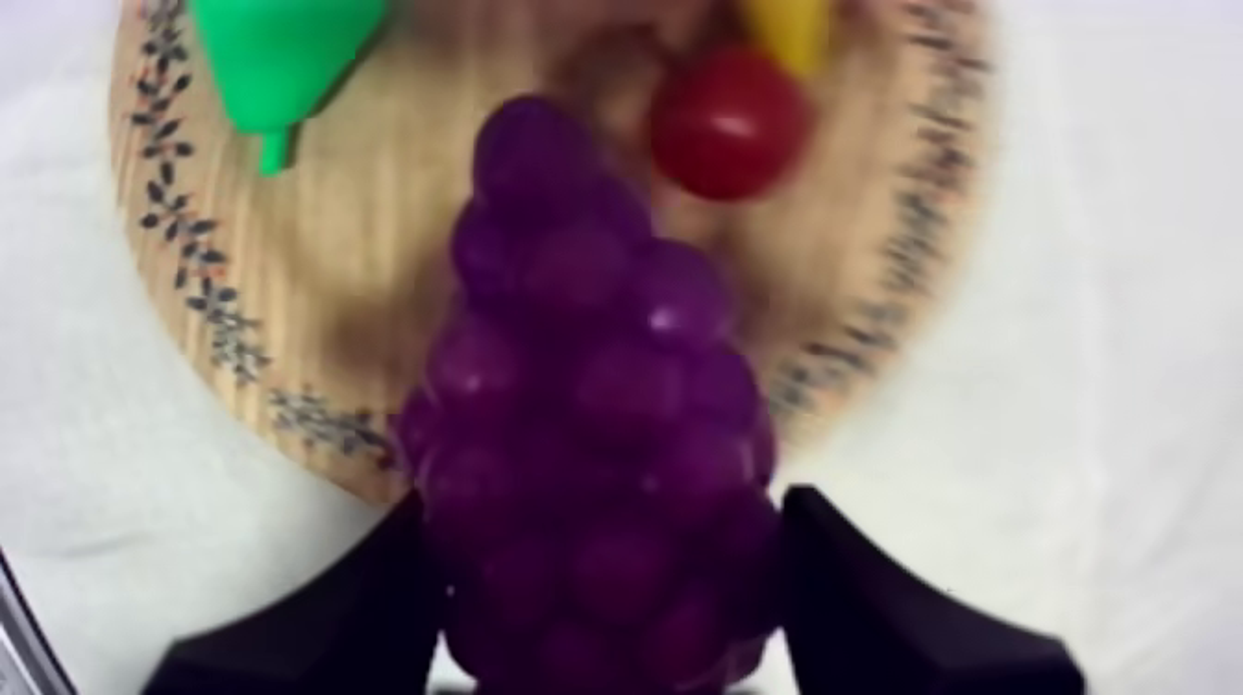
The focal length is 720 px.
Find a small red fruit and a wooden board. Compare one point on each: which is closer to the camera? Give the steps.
Small red fruit: at (726, 119), depth ≈ 18.0 cm
Wooden board: at (890, 278), depth ≈ 22.9 cm
Comparison: 18.0 < 22.9
Closer to the camera: small red fruit
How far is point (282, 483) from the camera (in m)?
0.229
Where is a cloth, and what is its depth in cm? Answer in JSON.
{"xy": [1110, 370], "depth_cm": 26.3}
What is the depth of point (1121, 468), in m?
0.278
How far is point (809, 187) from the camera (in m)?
0.222
